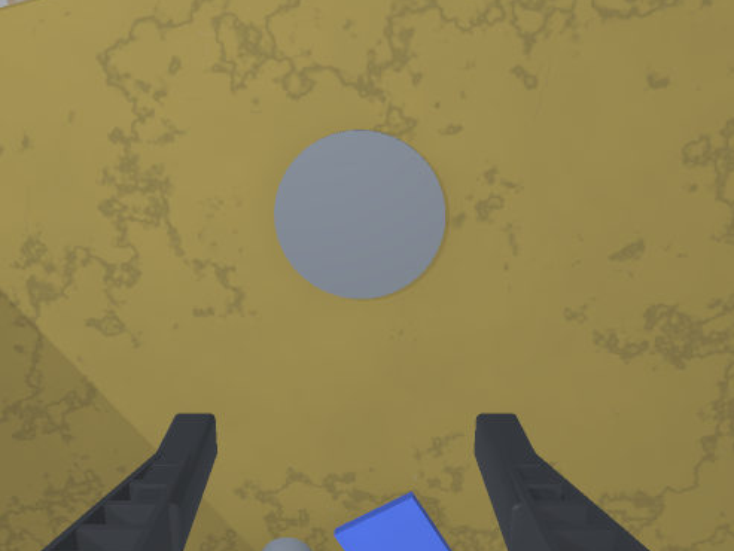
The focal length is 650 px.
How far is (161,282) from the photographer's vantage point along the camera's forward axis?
0.405 m

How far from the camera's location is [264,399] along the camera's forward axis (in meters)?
0.426

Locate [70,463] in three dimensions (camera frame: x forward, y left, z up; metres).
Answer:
(0.447, 0.208, -0.132)

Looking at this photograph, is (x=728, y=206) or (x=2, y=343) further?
(x=2, y=343)

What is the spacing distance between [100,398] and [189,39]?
0.241 metres

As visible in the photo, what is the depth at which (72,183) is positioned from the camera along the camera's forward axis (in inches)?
15.34

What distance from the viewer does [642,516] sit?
0.439 m

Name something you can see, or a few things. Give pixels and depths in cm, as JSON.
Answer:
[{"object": "tile", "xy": [396, 547], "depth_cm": 44.6}, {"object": "coaster", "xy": [359, 213], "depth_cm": 38.4}]

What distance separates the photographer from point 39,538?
0.466m

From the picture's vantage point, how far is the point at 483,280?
39.7 cm

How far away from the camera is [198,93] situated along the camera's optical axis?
37.1 centimetres

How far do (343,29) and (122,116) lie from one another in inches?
5.49

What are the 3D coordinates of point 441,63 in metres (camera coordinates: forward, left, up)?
(0.362, -0.041, 0.119)

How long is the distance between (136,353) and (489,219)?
24.2 cm

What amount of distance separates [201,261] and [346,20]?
0.167 metres

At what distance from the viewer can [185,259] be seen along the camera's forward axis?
0.401 metres
